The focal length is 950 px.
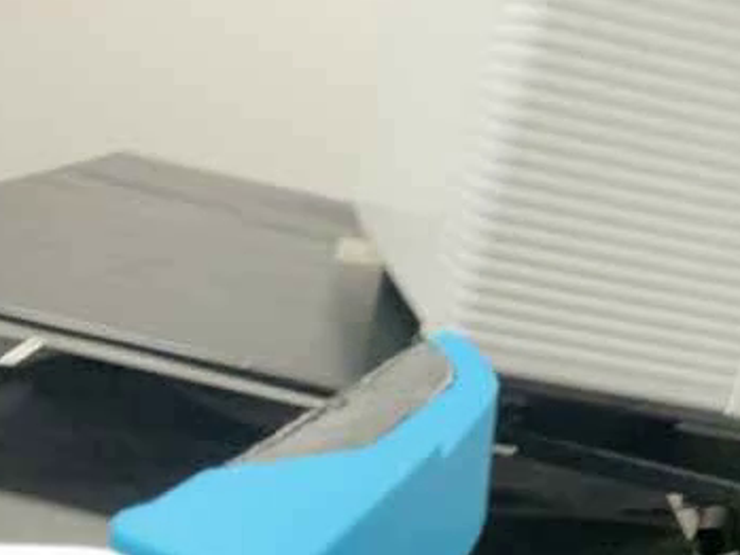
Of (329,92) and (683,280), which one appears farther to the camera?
(329,92)

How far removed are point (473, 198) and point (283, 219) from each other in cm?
62.3

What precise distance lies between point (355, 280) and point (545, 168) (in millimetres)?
389

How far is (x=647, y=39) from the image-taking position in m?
0.360

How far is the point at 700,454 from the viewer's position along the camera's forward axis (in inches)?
19.20

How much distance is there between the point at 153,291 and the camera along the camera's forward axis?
59.0 cm

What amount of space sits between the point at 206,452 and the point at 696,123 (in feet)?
1.927

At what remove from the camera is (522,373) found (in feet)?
1.320

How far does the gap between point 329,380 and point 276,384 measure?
27 mm

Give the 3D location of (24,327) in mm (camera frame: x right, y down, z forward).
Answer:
(-175, 25, 486)

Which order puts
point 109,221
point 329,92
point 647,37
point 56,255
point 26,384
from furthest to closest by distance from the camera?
point 329,92 → point 26,384 → point 109,221 → point 56,255 → point 647,37

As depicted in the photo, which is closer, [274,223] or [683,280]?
[683,280]

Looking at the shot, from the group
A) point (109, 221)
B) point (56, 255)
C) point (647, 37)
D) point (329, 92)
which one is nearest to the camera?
point (647, 37)

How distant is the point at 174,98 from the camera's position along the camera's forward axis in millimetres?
1314

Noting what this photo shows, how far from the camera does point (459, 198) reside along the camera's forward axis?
0.402 meters

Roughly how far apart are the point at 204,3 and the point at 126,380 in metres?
0.570

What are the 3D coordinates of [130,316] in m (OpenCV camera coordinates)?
(-0.131, 0.021, 0.523)

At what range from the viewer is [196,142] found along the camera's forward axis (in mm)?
1326

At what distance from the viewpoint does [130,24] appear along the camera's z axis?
1296 mm

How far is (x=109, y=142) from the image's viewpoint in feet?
4.398

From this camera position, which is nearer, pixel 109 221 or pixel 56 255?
pixel 56 255

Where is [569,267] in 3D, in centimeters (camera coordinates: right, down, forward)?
(8.0, -0.4, 38.5)

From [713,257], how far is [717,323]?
2.9 cm
